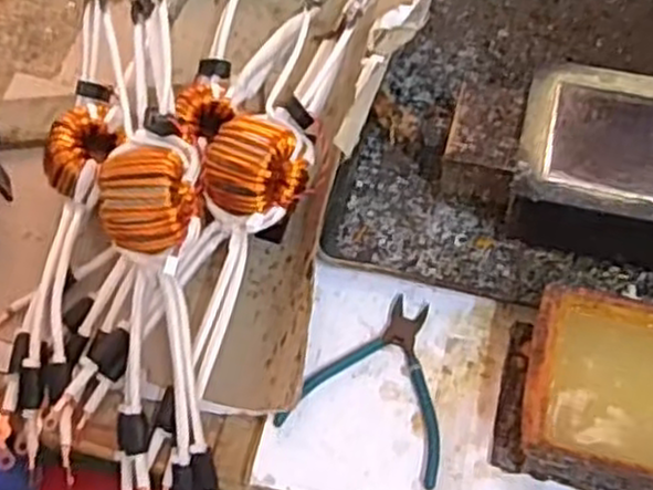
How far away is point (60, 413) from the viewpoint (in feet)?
2.022

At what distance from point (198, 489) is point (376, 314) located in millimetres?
196

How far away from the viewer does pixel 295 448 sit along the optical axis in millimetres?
598

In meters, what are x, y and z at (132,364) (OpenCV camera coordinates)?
(-0.152, 0.094, 0.628)

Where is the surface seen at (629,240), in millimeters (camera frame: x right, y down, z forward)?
(237, -3, 611)

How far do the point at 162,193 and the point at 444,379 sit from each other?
25.9cm

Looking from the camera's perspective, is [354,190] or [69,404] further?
[354,190]

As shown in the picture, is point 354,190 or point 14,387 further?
point 354,190

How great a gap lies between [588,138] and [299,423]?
0.320m

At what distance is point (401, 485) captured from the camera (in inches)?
22.77

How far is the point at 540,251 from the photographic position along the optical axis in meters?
0.670

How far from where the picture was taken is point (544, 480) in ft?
1.894

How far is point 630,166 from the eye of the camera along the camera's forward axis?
0.613 meters

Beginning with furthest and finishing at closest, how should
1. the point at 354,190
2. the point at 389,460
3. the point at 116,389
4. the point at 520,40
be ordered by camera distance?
the point at 520,40 > the point at 354,190 > the point at 116,389 > the point at 389,460

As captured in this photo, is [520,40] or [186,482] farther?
[520,40]

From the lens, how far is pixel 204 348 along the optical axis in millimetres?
628

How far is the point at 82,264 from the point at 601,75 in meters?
0.477

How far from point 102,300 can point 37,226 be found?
144 millimetres

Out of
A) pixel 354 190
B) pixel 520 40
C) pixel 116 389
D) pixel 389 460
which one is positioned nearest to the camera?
pixel 389 460

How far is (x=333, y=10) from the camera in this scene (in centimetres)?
80.9

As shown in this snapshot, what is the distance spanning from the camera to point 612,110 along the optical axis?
643mm

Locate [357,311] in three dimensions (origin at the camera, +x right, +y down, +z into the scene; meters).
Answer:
(0.026, 0.055, 0.657)

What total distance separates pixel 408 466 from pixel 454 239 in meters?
0.202
